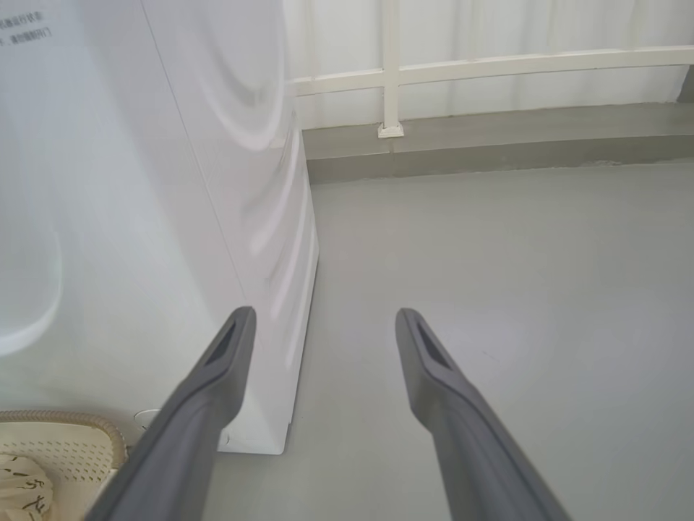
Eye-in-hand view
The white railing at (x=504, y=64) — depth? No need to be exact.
around 928 mm

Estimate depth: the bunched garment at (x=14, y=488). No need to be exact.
around 331 mm

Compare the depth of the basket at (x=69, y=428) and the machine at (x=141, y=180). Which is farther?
the basket

